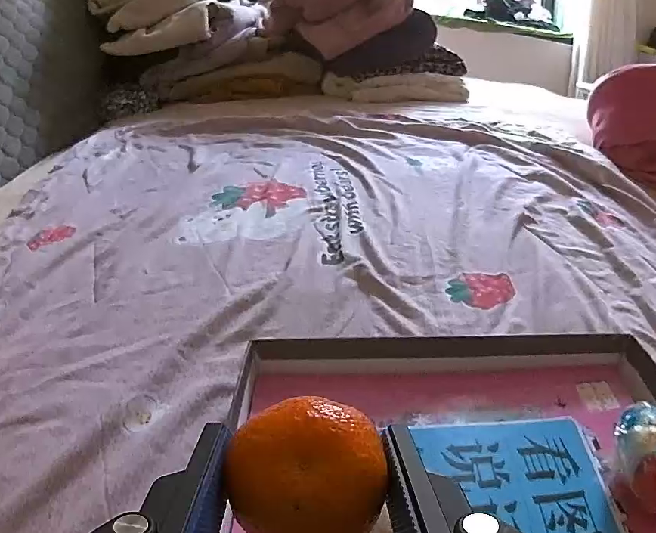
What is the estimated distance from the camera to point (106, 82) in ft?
3.729

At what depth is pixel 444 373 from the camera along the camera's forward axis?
325 mm

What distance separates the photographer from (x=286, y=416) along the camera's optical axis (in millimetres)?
102

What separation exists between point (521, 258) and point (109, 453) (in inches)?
16.65

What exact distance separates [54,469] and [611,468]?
359 mm

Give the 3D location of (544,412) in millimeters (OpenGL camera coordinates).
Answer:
(153, -98, -290)

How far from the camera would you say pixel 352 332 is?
1.225 feet

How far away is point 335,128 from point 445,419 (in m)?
0.626

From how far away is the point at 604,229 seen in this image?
1.687 feet

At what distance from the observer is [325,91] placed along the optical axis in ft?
3.801

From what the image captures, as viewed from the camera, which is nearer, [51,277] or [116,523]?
[116,523]

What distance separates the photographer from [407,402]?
0.994 feet

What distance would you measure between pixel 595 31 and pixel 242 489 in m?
3.084

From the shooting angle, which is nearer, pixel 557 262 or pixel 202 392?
pixel 202 392

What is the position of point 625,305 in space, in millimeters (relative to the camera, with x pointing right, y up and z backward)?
(299, -31, -400)

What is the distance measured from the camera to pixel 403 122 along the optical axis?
816mm

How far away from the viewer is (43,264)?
447mm

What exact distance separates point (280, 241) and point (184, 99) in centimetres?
86.6

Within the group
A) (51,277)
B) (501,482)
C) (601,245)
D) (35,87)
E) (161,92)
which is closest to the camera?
(501,482)

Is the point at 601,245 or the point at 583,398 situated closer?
the point at 583,398

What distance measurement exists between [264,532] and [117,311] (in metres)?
0.339

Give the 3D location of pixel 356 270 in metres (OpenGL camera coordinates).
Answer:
(0.026, -0.003, -0.436)

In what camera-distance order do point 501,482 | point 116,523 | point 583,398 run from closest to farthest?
point 116,523 < point 501,482 < point 583,398
